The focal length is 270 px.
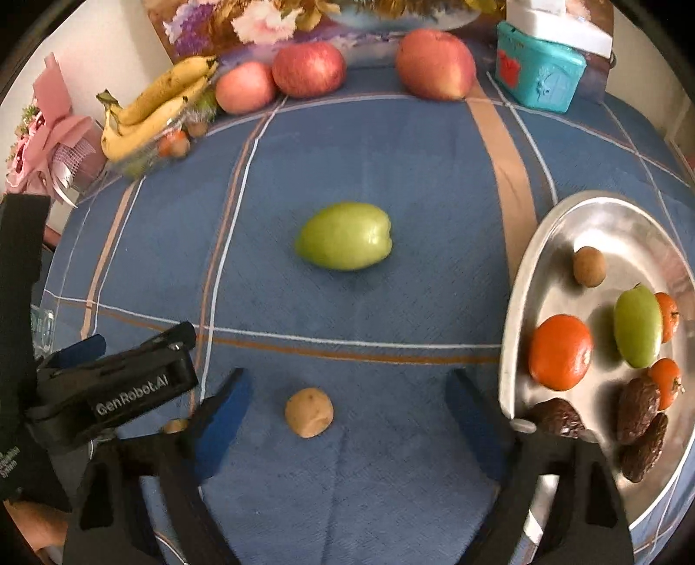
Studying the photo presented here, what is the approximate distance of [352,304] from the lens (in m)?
0.148

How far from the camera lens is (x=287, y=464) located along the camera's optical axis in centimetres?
13.0

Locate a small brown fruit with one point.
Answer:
(588,266)

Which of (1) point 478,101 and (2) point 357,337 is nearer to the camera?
(2) point 357,337

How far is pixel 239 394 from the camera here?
0.093m

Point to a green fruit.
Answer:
[638, 327]

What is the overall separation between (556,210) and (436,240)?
0.076m

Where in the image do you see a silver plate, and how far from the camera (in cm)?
(534, 261), 10.3 cm

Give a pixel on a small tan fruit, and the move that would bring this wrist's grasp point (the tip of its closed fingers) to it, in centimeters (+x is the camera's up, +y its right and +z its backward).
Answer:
(309,411), offset (-1.8, -1.9, 1.0)

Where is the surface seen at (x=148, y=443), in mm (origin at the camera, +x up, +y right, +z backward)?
(-47, -64, -58)

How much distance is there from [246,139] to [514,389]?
0.931 feet

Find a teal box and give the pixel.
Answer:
(537, 76)

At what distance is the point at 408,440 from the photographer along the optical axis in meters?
0.122

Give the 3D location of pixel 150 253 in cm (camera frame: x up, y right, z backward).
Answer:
(4.3, -18.8, -20.3)

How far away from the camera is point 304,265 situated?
6.36 inches

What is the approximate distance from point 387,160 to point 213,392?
19.7 centimetres

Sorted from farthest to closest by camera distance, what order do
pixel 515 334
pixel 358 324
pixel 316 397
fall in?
pixel 358 324 → pixel 316 397 → pixel 515 334

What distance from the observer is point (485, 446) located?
73mm

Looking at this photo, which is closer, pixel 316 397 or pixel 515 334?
pixel 515 334

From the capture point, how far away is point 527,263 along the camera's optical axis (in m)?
0.104

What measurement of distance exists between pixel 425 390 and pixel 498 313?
5.8 centimetres

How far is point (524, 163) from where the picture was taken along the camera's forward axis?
14.1cm
